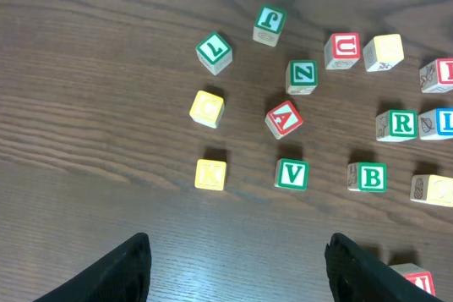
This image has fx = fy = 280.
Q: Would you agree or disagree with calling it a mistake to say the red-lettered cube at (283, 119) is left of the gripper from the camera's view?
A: agree
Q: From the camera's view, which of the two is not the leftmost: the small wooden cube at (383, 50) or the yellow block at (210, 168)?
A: the small wooden cube
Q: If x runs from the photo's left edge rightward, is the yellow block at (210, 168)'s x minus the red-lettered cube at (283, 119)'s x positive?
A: no
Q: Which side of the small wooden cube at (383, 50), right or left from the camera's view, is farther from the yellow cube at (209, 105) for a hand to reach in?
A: right
